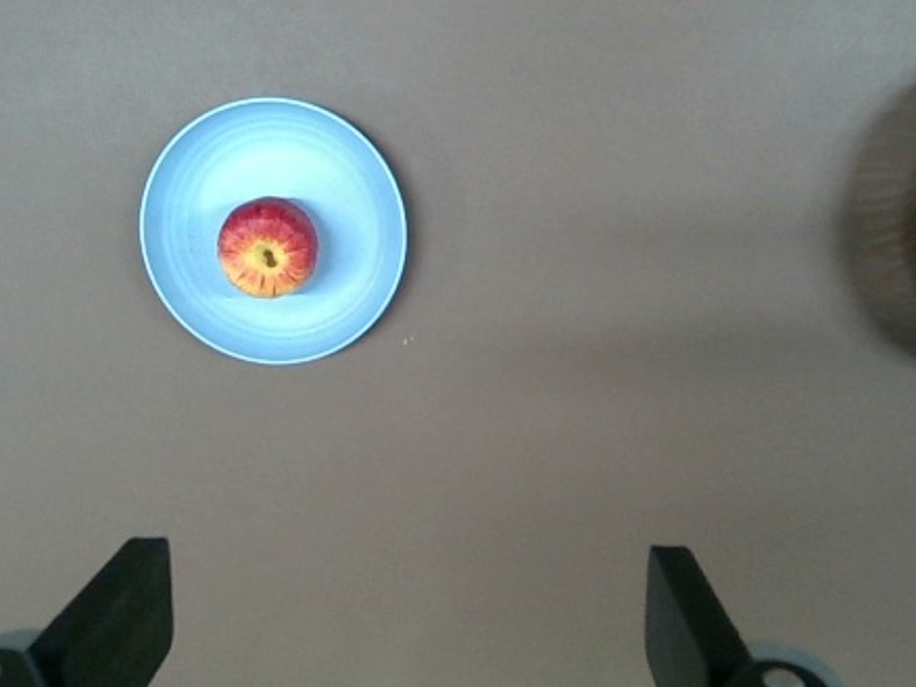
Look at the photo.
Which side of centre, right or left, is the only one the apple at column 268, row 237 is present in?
Left

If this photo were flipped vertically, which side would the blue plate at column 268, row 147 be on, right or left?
Left

